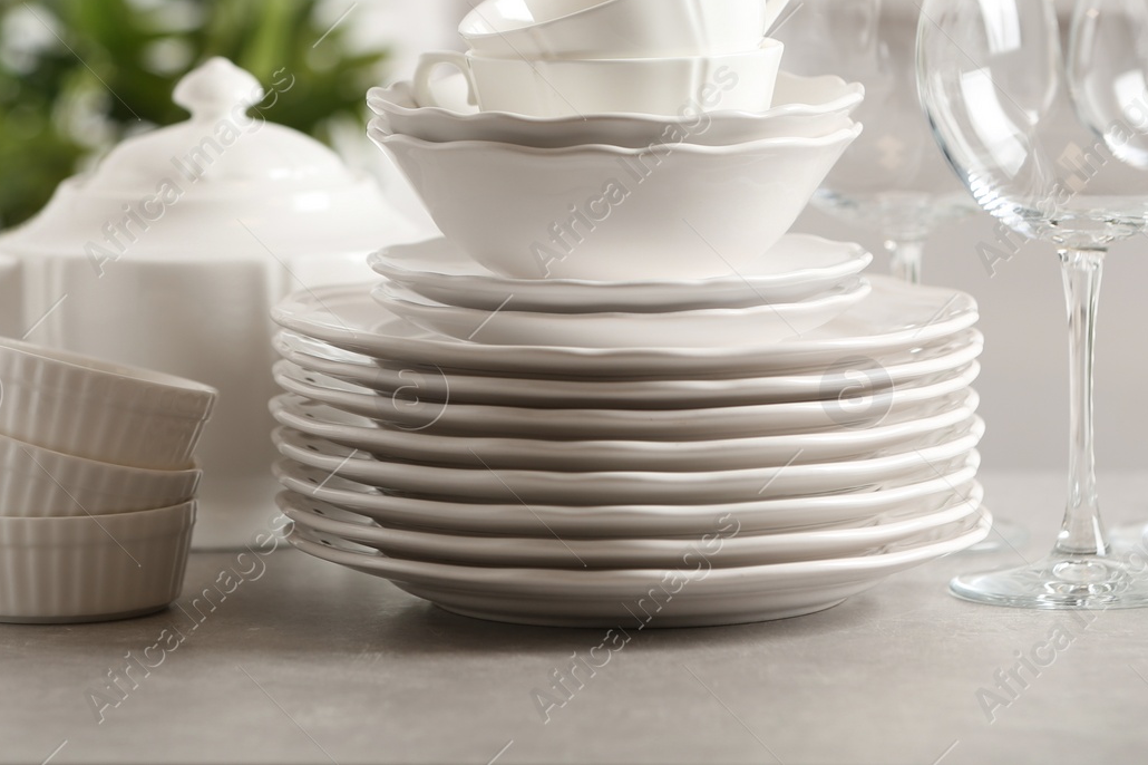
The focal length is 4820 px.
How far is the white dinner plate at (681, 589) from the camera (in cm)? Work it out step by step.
Opposite edges: (296, 549), (979, 540)
Real size ≈ 21.5 cm
Apparent size = √((979 - 296)² + (549 - 540)²) = 683 px
Distance from the camera = focal length × real size / apparent size = 4820 × 21.5 / 683 = 151.7 cm
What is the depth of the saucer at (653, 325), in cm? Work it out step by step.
Opposite edges: (372, 297), (868, 294)
Real size ≈ 15.6 cm
Apparent size = √((868 - 372)² + (297 - 294)²) = 496 px
Distance from the camera = focal length × real size / apparent size = 4820 × 15.6 / 496 = 151.6 cm
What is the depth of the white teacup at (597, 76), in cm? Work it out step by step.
Opposite edges: (413, 90), (777, 76)
Real size ≈ 11.6 cm
Apparent size = √((777 - 413)² + (90 - 76)²) = 364 px
Distance from the camera = focal length × real size / apparent size = 4820 × 11.6 / 364 = 153.6 cm
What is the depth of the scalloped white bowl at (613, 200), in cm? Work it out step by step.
Opposite edges: (371, 129), (855, 135)
Real size ≈ 15.4 cm
Apparent size = √((855 - 371)² + (135 - 129)²) = 484 px
Distance from the camera = focal length × real size / apparent size = 4820 × 15.4 / 484 = 153.4 cm
